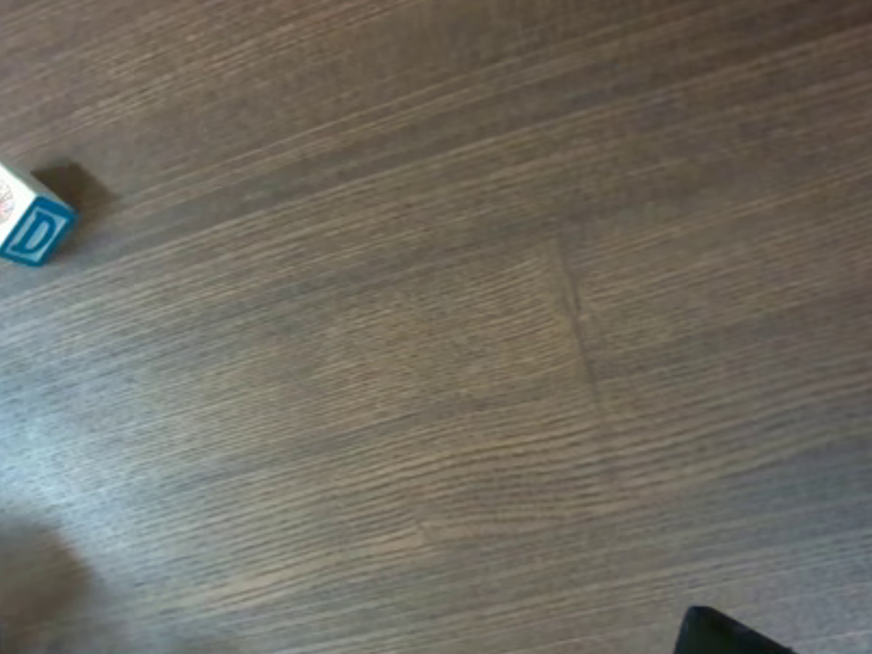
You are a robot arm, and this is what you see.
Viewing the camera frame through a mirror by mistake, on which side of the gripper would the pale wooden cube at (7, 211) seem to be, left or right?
right
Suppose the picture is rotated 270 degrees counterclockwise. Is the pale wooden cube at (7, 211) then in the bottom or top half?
top
